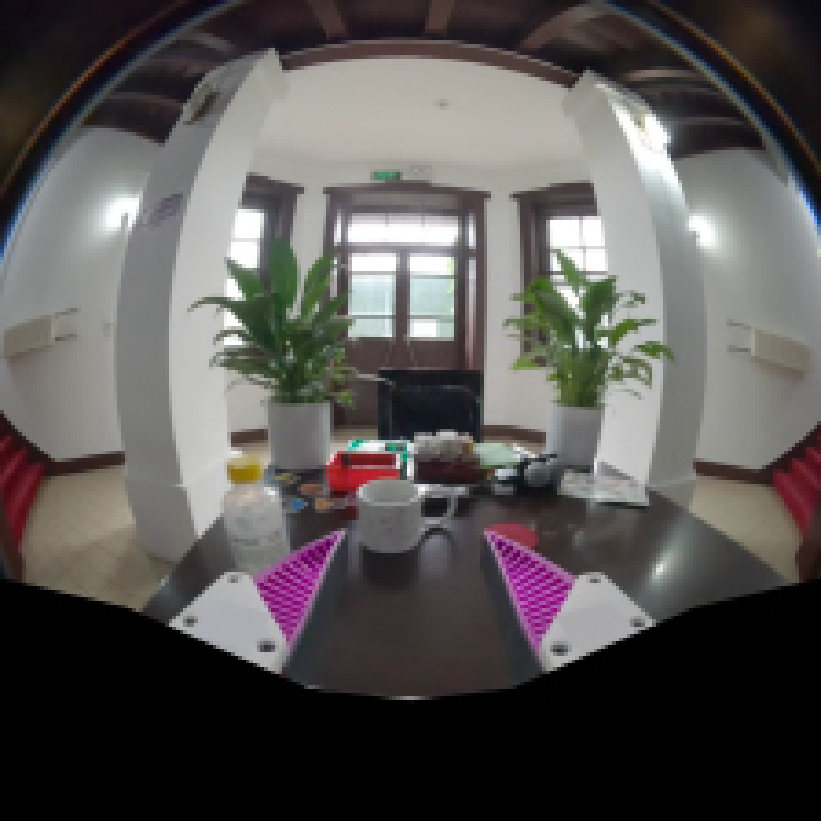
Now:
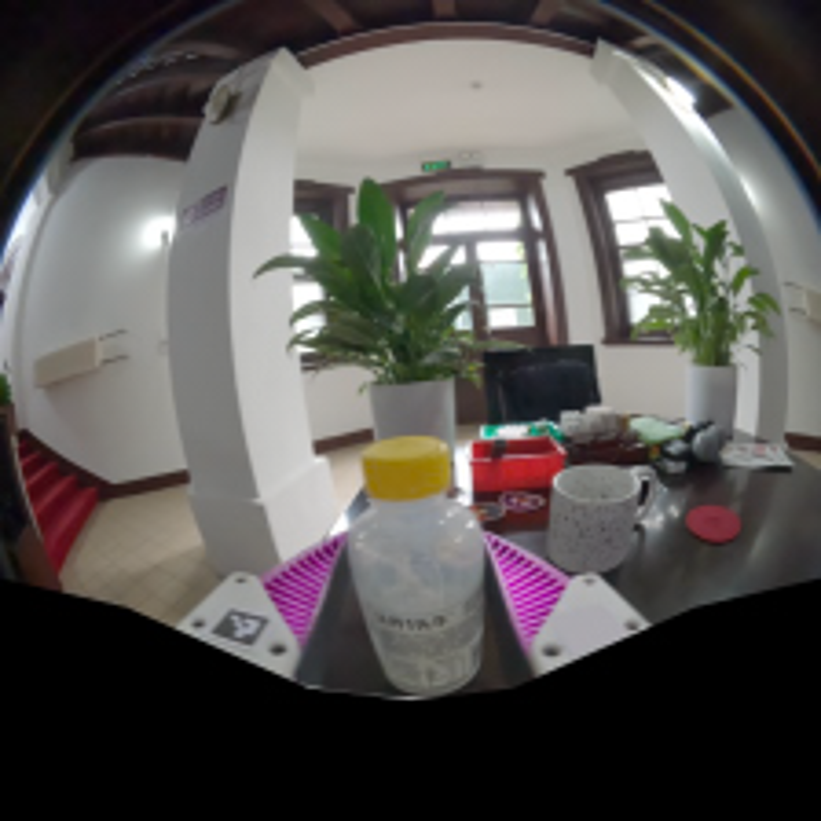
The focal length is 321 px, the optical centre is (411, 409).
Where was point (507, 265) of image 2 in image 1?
[436, 279]
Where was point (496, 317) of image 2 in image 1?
[418, 327]
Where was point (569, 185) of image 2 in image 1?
[513, 208]
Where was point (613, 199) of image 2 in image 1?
[555, 226]
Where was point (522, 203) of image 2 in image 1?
[462, 220]
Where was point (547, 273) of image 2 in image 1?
[474, 291]
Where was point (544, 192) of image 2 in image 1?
[485, 213]
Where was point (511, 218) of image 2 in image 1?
[449, 233]
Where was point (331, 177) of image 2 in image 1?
[285, 175]
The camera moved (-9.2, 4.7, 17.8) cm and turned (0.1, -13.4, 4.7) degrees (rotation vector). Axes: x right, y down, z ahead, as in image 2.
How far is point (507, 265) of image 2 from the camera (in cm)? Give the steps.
Same point in image 1: (436, 279)
Lens distortion: too large to triangulate
Depth: about 330.9 cm
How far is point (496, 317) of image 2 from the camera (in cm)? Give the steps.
Same point in image 1: (418, 327)
Lens distortion: small
Corrected for the turn = (418, 327) rotated by (-0.1, 13.4, -4.7) degrees = (488, 322)
Shift in x = 488 - 496 = -8 px, too small to triangulate
Depth: about 346.4 cm
